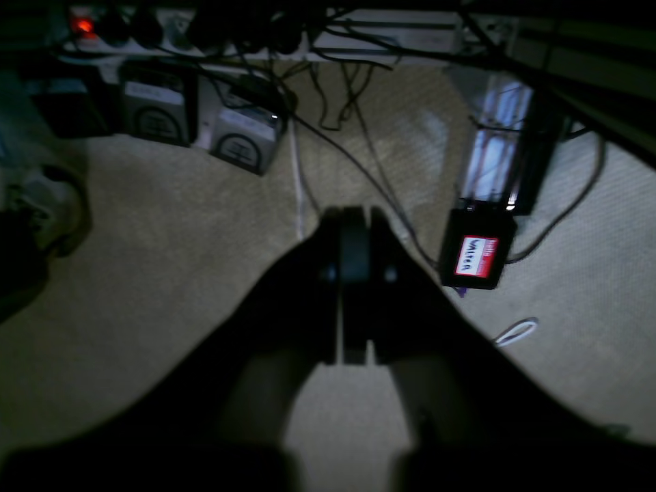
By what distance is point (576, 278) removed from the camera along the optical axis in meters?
0.557

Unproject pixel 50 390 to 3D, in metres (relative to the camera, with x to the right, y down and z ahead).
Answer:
(-0.680, 0.355, 0.942)

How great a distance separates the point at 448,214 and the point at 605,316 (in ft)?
1.061

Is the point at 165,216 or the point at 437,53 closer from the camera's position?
the point at 437,53

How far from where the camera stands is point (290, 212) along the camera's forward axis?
0.591 m

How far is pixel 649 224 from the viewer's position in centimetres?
49.6

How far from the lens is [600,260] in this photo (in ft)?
1.754

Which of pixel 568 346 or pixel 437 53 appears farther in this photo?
pixel 568 346

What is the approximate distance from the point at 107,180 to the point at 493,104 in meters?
0.575

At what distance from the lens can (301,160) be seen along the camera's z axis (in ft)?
1.785

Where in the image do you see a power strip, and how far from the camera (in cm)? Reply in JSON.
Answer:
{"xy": [180, 27], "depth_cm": 40.7}

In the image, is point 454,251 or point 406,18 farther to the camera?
point 454,251

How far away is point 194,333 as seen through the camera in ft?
2.517

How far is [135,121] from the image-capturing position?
537mm

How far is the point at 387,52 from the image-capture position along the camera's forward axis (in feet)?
1.281

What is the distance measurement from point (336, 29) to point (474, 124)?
0.670 ft

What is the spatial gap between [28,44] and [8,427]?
1.102 meters

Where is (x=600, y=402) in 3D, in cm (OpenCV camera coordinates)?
(53.3, 30.7, 68.4)
